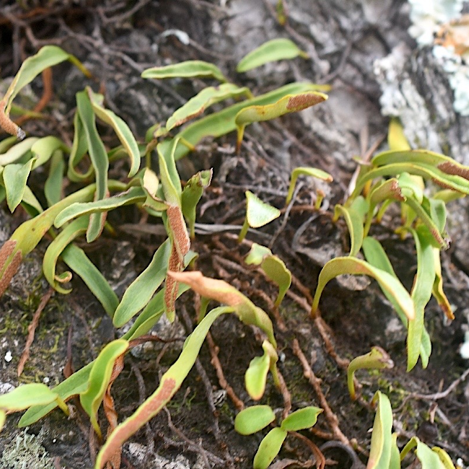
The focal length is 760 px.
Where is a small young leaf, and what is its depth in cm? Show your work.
Pixel: (371, 271)
Edges: (322, 268), (410, 295)
Span in the image = √((410 - 322)² + (295 - 268)²) = 92 px
Physical span ≈ 1.9 cm
Depth = focal length · physical span / span in the image = 760 · 1.9 / 92 = 15.7 cm
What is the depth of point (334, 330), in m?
0.198
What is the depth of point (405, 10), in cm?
22.8
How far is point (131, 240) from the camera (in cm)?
20.1
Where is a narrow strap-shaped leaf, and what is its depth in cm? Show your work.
Pixel: (84, 372)
Edges: (20, 427), (184, 285)
Span in the image = √((184 - 20)² + (427 - 285)²) = 217 px
Physical span ≈ 4.8 cm
Depth = focal length · physical span / span in the image = 760 · 4.8 / 217 = 16.8 cm
